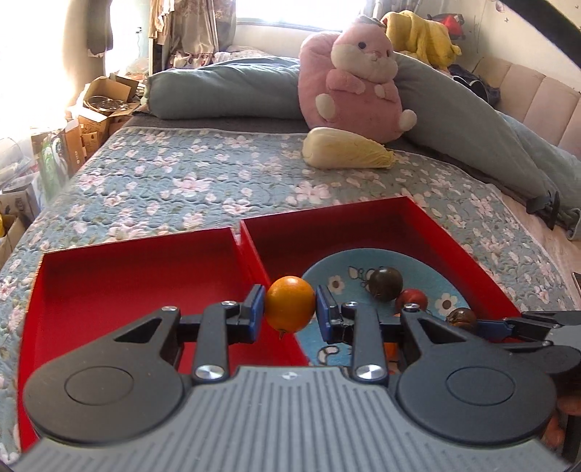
Prompt: How far is the napa cabbage from me, looking through this camera? Roughly is fine. Tell me briefly.
Response: It's 503 mm away.

Prompt: Which sits further from the lens, the orange fruit or the pink plush toy? Tell me briefly.
Response: I think the pink plush toy.

Prompt: I'm wondering whether the napa cabbage is less wide than 160 mm.
Response: Yes.

Prompt: Tell me the distance from the viewpoint to the flowered quilt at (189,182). Roughly is fine. Tell me briefly.
Response: Looks like 422 mm.

